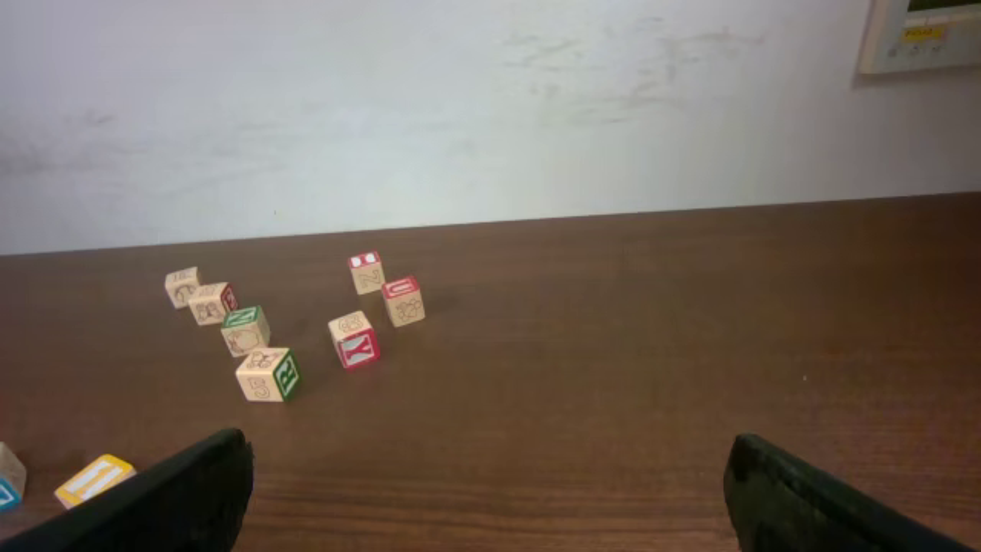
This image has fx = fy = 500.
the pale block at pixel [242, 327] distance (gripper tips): 38.8 centimeters
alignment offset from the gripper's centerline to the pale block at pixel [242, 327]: 20.9 centimeters left, 14.6 centimeters down
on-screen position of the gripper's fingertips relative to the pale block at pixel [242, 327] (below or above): below
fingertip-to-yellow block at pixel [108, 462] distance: 31.5 centimeters
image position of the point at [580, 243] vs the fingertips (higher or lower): higher
